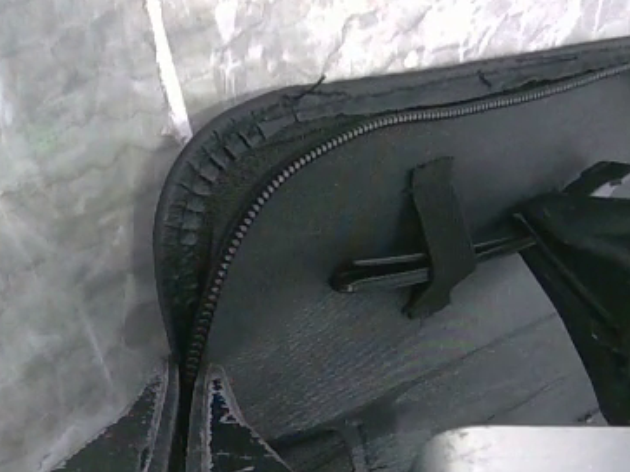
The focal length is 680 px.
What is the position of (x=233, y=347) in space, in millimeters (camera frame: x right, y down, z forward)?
(-20, 27, 159)

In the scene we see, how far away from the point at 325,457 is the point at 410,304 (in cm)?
4.8

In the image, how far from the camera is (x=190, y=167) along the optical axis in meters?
0.147

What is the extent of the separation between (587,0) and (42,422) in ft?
0.667

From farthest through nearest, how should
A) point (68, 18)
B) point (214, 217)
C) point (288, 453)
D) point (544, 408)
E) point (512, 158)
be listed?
point (544, 408) > point (512, 158) > point (288, 453) > point (214, 217) > point (68, 18)

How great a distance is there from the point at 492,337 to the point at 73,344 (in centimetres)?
13.4

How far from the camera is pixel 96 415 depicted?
144mm

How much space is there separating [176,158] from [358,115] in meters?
0.048

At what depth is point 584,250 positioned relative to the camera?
17.3 centimetres

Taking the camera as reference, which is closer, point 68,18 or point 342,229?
point 68,18

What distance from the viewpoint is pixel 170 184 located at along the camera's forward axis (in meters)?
0.145

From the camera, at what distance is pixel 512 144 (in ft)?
0.675

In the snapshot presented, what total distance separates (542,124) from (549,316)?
0.066 m

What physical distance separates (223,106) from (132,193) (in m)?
0.029

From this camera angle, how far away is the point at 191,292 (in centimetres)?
14.8

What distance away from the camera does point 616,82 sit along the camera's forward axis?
0.754ft

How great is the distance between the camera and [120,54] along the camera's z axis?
0.137m

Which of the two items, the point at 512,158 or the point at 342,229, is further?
the point at 512,158

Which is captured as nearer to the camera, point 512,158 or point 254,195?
point 254,195

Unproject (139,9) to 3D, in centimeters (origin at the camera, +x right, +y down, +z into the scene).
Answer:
(-3.6, -4.6, 13.8)

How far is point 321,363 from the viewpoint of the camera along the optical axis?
0.178 metres

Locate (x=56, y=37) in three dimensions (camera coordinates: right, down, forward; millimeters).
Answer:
(-50, -38, 128)

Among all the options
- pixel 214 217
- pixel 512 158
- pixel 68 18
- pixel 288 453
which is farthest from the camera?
pixel 512 158
